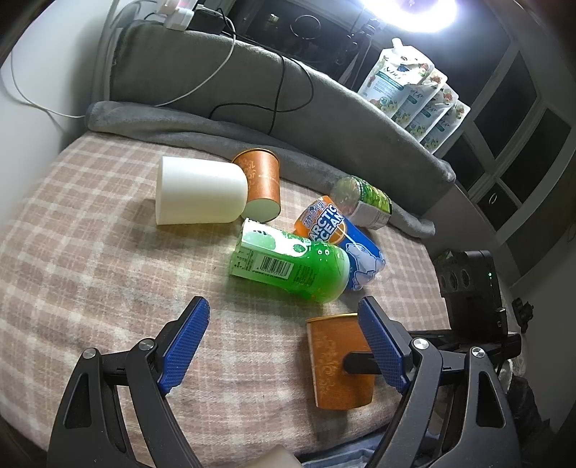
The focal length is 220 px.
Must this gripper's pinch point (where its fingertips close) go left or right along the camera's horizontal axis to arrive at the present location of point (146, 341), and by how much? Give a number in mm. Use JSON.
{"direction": "left", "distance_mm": 57}

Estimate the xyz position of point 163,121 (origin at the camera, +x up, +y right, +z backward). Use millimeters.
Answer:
(187, -189, -276)

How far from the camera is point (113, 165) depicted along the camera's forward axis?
8.94 inches

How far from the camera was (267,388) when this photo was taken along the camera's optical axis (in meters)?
0.161

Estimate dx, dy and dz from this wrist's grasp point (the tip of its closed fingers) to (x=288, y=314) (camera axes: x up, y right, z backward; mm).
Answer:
(-43, 5, -92)

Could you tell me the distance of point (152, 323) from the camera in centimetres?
15.2

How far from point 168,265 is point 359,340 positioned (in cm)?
18.5

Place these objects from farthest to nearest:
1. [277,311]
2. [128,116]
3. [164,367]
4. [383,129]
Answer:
[383,129], [128,116], [277,311], [164,367]

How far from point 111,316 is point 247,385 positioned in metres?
0.130

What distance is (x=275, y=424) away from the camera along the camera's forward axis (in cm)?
14.0

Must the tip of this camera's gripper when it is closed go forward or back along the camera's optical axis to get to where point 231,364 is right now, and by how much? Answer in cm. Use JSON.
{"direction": "forward", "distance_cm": 3.3}

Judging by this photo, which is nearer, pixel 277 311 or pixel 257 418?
pixel 257 418

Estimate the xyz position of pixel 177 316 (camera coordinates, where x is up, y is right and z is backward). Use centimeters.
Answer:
(-6.7, -9.2, -16.9)

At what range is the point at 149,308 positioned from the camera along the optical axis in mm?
158

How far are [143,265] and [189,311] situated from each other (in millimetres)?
118

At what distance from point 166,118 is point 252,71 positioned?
6.09 inches

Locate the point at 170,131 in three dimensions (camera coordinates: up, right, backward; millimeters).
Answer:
(174, -182, -293)

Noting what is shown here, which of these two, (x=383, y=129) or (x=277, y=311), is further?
(x=383, y=129)

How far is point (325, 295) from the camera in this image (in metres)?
0.217

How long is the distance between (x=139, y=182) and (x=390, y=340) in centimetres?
30.0

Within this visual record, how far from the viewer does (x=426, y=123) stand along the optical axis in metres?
0.445

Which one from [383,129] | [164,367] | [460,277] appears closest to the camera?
[164,367]

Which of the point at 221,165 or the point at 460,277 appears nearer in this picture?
the point at 460,277

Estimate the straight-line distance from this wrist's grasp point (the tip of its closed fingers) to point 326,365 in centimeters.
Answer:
8.0

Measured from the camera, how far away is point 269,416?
14.3 centimetres

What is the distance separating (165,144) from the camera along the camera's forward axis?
0.984 ft

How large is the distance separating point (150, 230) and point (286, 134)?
0.282 metres
